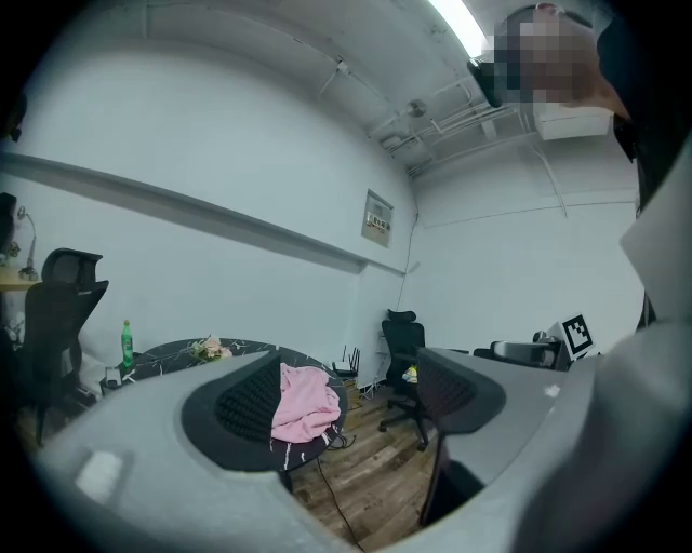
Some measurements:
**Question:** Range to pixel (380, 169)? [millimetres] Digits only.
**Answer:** 1753

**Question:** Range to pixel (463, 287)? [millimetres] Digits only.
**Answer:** 1507

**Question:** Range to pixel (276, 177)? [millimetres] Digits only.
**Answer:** 1035

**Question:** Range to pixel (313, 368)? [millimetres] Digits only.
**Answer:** 644

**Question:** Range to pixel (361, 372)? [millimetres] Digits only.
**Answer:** 1625

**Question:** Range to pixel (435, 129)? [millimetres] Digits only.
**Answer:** 1413

